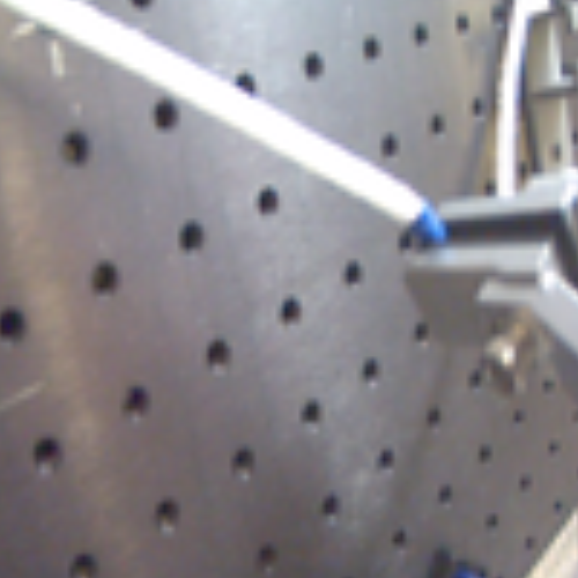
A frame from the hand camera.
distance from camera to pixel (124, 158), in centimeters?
Roughly 14.3 cm.
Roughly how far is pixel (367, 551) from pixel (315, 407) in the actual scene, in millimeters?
It comes to 44 mm.
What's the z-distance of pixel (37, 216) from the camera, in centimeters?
Depth: 13.2 cm.
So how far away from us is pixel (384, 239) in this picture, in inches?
Depth: 7.6 in.
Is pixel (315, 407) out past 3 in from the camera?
yes
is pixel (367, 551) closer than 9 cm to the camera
no
